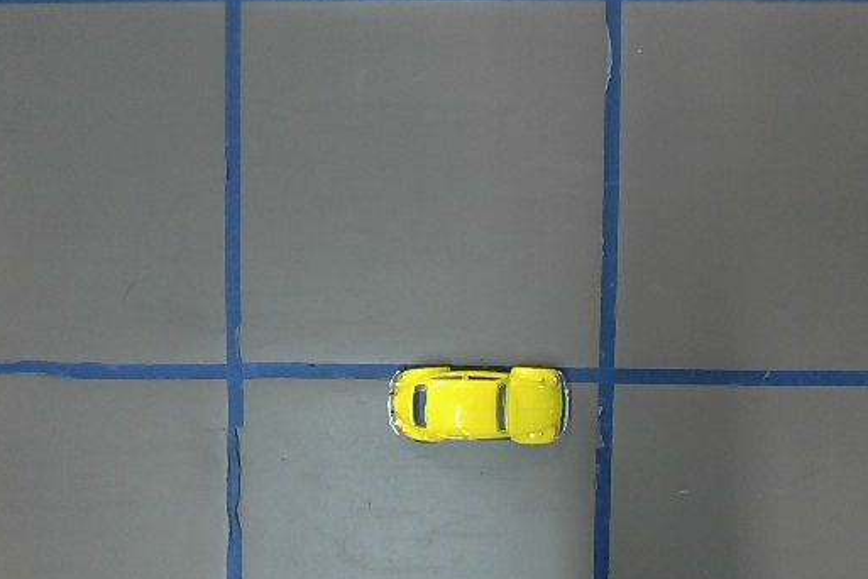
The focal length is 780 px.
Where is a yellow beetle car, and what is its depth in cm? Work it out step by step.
Pixel: (518, 405)
Opposite edges: (389, 403), (568, 406)
Size in pixels = sqrt((568 - 389)^2 + (406 - 403)^2) = 179 px
True size ≈ 11.2 cm
Depth = focal length * true size / size in pixels = 780 * 11.2 / 179 = 48.8 cm
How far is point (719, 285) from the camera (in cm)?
49.6
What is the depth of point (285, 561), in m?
0.519
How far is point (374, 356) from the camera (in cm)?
50.8
